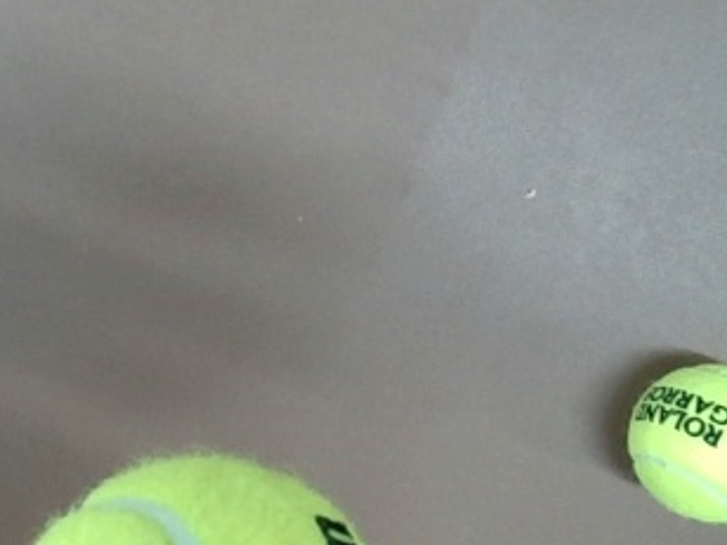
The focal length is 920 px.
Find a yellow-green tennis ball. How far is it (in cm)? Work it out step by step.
Position in the image: (714, 432)
Edge pixels: (716, 364), (716, 522)
Apparent size = 522 − 364 = 158 px
Real size ≈ 6.6 cm
Depth = focal length × real size / apparent size = 920 × 6.6 / 158 = 38.4 cm
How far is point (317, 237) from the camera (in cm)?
43.9
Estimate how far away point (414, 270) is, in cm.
43.4
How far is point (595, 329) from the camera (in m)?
0.426
